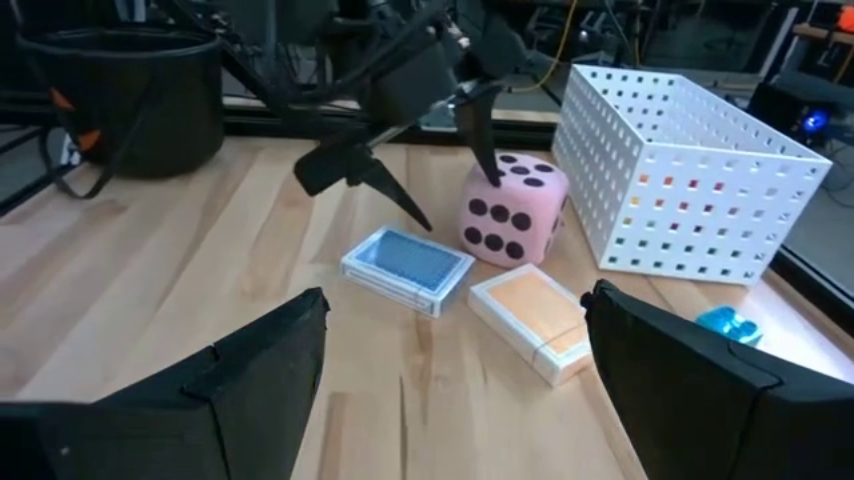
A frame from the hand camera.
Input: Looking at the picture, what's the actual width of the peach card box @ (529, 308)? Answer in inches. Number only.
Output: 3.6
